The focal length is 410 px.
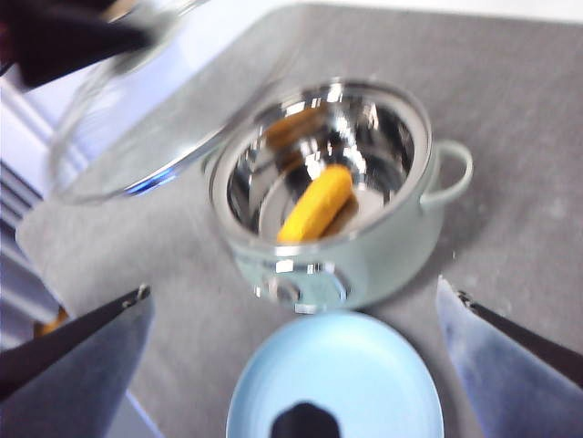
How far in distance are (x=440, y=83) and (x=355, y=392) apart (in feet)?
1.563

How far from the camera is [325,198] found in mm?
454

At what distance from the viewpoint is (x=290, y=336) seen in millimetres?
438

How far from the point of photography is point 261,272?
0.399 meters

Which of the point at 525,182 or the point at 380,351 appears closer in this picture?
the point at 380,351

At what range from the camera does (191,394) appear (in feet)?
1.485

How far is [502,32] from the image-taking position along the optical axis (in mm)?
665

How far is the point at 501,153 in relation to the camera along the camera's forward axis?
1.705ft

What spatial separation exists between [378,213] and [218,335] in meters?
0.257

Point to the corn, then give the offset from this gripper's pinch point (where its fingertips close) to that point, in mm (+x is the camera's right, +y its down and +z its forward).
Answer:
[316, 203], offset (20, -42, 318)

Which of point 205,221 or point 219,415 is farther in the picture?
point 205,221

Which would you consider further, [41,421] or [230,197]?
[230,197]

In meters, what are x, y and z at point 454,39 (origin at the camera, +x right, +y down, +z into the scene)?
(0.261, -0.299, 0.694)

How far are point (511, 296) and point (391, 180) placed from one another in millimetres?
177

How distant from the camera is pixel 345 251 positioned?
35.9 centimetres

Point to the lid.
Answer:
(155, 119)

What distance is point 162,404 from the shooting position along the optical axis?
45.6cm

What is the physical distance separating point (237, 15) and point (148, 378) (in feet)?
2.928

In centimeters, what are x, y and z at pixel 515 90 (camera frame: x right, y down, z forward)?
(30.2, -17.7, 57.8)
